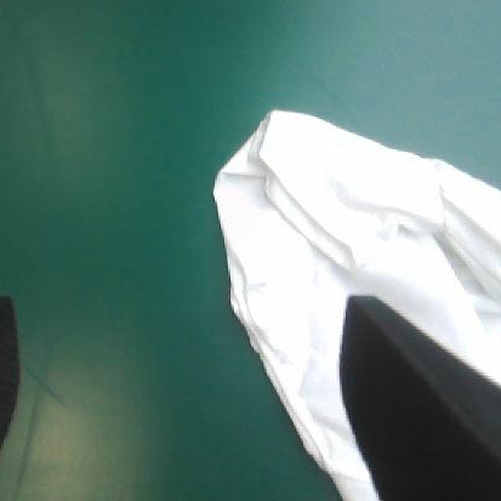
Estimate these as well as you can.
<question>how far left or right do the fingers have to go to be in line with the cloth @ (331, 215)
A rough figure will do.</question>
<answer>Around 0.10 m right.</answer>
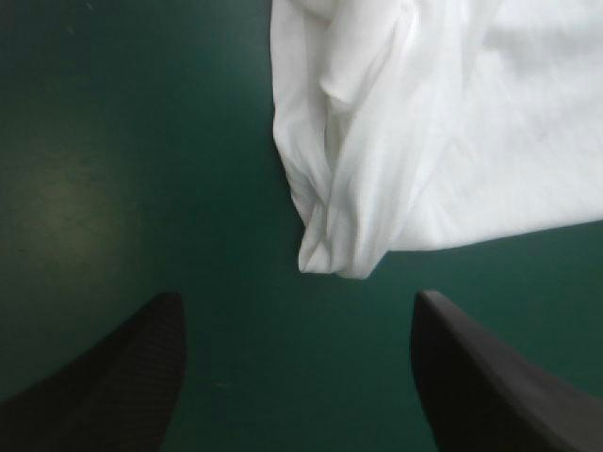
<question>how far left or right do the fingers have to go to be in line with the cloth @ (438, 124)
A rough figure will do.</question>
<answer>Around 0.06 m right.</answer>
